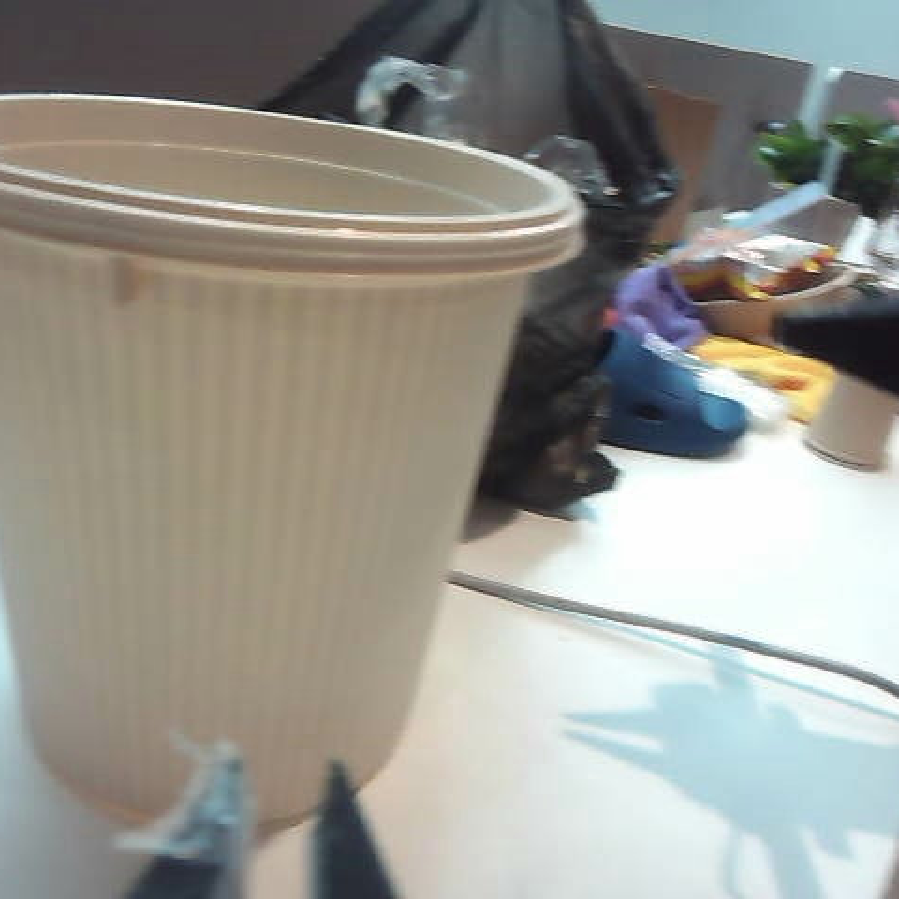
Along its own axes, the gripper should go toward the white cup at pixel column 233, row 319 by 27 mm left and 0 mm up.
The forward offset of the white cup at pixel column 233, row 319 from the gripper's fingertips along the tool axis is 151 mm.
